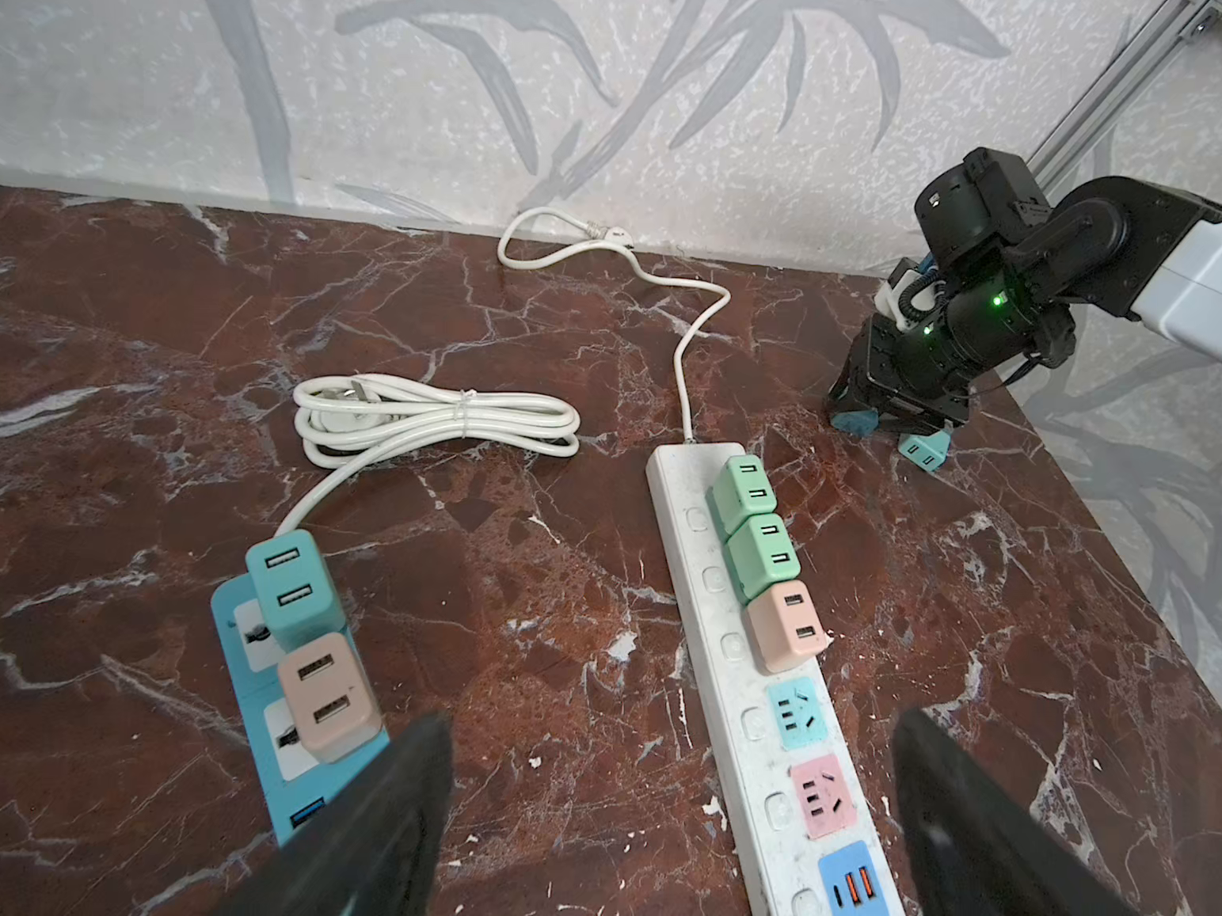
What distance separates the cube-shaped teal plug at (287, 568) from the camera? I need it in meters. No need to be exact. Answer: 0.24
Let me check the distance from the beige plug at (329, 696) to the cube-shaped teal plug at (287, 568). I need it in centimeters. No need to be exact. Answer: 6
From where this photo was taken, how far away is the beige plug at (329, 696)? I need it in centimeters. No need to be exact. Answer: 22
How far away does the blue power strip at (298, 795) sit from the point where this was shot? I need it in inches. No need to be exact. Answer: 9
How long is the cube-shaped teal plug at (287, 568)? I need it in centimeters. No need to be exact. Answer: 5
